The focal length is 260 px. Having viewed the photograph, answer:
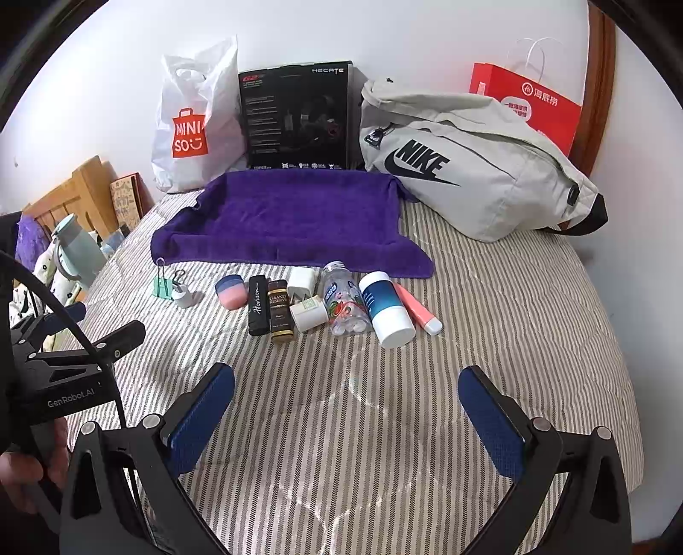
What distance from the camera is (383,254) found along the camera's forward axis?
29.5 centimetres

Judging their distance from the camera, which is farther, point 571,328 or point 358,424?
point 571,328

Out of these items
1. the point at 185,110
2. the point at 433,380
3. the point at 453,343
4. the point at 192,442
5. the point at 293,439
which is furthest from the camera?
the point at 185,110

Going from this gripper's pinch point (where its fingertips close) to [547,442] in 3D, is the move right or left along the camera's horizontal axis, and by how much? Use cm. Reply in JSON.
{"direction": "right", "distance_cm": 6.0}

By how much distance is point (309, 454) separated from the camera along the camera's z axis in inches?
7.25

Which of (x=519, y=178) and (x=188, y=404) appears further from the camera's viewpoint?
(x=519, y=178)

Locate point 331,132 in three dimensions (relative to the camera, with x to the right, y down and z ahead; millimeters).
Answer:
(-30, -299, 433)

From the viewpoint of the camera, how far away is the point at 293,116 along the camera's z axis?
0.410 m

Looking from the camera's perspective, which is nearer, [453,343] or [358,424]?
[358,424]

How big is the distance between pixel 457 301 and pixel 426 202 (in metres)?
0.190

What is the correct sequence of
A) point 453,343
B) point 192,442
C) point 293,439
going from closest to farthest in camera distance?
point 192,442 < point 293,439 < point 453,343

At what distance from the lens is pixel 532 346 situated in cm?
24.7

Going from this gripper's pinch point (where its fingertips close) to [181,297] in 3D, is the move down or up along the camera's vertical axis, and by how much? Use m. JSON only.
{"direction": "up", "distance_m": 0.028}

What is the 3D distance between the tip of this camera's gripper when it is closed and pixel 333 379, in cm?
11.0

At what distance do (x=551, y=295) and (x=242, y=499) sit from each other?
0.439m

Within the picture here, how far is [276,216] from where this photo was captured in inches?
15.38

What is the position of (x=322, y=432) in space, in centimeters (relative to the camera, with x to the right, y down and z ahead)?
(-2.1, 12.0, 19.7)

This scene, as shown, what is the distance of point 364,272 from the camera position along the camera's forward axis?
1.043 feet

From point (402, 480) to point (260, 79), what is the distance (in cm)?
60.7

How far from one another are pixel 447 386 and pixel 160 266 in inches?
16.41

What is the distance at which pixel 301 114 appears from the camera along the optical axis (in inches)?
16.01

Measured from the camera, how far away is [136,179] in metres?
0.599

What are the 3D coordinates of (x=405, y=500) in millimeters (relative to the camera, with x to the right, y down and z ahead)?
(47, 168, 156)

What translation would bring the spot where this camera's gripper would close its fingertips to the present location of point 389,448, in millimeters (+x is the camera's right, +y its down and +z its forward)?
(34, 94, 59)

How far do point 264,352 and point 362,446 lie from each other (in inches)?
5.12

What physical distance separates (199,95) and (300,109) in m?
0.205

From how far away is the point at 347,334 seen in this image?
264 mm
